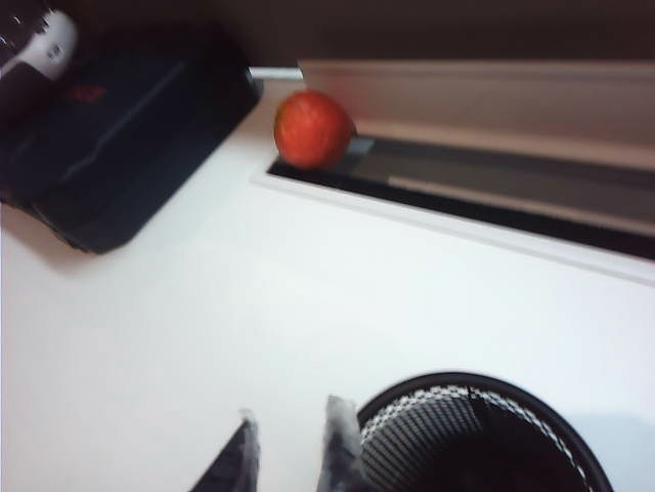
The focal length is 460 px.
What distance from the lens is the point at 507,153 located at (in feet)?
1.20

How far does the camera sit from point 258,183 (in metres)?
0.47

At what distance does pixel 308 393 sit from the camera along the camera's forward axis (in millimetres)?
301

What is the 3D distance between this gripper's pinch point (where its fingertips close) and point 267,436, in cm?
21.7

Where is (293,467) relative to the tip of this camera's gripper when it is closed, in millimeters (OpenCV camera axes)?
(-15, 94, 178)

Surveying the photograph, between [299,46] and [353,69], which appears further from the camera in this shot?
[299,46]

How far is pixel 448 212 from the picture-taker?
349mm

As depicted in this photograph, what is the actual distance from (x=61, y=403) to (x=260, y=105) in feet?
1.24

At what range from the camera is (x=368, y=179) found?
0.41 m

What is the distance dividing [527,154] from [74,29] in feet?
1.81

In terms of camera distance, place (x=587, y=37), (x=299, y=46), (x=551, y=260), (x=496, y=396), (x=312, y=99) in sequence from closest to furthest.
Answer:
(x=496, y=396)
(x=551, y=260)
(x=587, y=37)
(x=312, y=99)
(x=299, y=46)

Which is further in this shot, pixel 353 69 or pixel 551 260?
pixel 353 69

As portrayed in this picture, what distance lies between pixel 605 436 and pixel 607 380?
28 mm

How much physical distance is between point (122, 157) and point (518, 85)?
1.166 feet

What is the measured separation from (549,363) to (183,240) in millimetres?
342

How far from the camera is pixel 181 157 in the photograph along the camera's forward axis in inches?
19.60

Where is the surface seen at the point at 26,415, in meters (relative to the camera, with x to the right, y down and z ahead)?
(-0.257, 0.143, 0.390)

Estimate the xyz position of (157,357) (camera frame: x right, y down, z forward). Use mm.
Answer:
(-141, 90, 374)

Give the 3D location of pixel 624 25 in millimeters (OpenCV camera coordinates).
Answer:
(189, -142, 301)

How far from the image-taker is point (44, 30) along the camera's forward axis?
535 millimetres

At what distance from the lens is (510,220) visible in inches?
12.74

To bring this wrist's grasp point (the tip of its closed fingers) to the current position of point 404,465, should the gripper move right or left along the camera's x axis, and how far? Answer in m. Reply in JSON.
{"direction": "right", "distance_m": 0.039}

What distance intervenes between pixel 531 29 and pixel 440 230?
0.16 metres

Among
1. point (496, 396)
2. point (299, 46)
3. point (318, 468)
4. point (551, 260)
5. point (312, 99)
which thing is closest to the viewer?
point (496, 396)

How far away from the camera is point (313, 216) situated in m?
0.41

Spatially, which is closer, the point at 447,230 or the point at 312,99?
the point at 447,230

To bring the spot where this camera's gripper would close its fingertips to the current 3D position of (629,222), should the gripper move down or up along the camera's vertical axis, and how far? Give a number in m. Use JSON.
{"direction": "up", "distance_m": 0.050}
